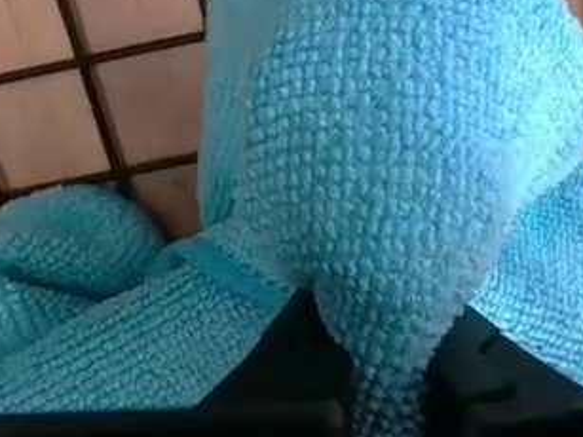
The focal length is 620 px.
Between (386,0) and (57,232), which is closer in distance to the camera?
(386,0)

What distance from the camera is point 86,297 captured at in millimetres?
121

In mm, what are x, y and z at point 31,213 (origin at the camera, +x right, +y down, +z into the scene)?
(-52, -1, 125)

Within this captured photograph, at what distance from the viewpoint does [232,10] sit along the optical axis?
0.301 ft

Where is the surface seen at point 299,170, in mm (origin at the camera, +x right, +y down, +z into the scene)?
(1, -6, 76)

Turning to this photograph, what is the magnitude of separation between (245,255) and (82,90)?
0.067m

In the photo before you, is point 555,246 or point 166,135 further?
point 166,135

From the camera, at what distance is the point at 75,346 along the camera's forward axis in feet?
0.325

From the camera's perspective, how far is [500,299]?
0.096 m

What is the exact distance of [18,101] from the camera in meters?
0.134

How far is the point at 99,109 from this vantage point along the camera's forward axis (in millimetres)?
135

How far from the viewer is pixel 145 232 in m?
0.136

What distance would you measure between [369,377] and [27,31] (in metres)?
0.103

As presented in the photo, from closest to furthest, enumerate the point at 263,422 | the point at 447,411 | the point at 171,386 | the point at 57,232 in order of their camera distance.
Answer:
the point at 263,422 → the point at 447,411 → the point at 171,386 → the point at 57,232

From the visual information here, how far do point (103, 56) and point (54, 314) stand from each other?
5.4cm

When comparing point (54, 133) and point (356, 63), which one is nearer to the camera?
point (356, 63)

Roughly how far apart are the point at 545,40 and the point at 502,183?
0.022m

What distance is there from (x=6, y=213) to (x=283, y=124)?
7.6 cm

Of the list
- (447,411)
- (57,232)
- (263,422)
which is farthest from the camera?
(57,232)

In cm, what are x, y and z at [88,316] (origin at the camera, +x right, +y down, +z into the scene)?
(-3.3, 1.6, 10.3)

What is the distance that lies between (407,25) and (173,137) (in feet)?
0.241

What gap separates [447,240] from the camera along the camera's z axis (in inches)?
2.91

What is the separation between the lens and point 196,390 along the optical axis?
0.091 meters
